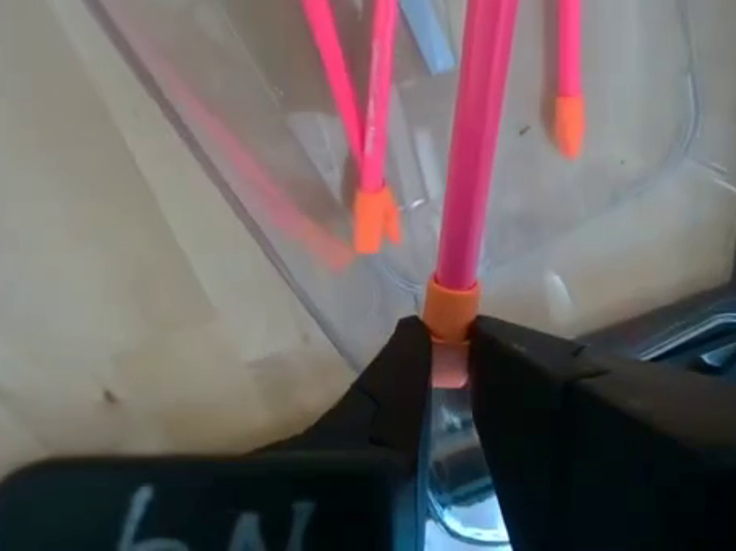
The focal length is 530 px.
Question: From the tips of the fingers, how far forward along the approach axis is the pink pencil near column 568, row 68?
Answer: 10.7cm

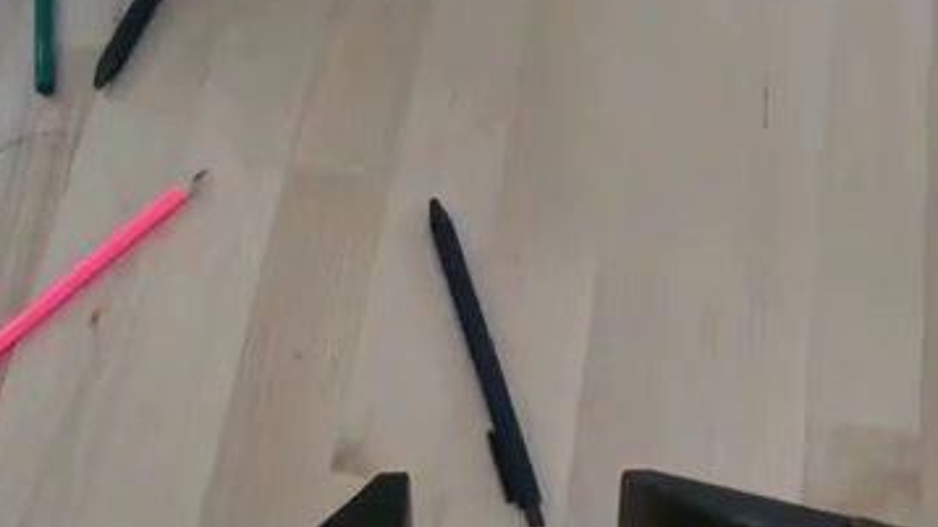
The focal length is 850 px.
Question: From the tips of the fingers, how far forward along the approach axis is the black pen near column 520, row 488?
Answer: 20.3cm

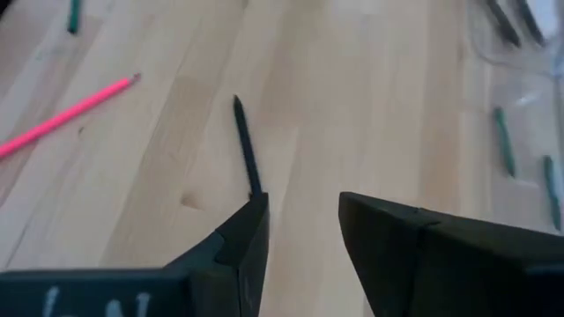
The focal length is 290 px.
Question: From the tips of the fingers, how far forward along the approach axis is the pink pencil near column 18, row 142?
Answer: 14.9cm

